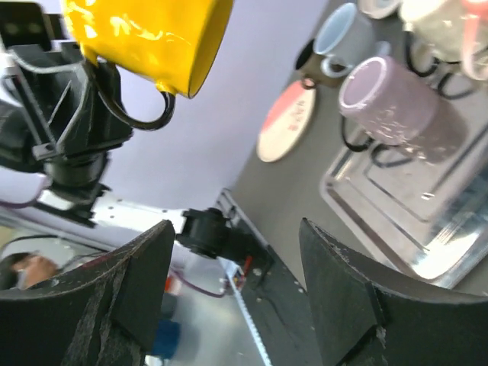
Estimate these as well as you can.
To back off from the yellow mug, should the gripper head left or right in the camera's view? Answer in JSON. -> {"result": "right"}
If the right half of the photo were blacked out, could you still see the metal tray seen at 417,211? Answer in JSON. -> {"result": "no"}
Would rotating the camera to the left push the yellow mug further from the centre of view? Answer in JSON. -> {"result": "no"}
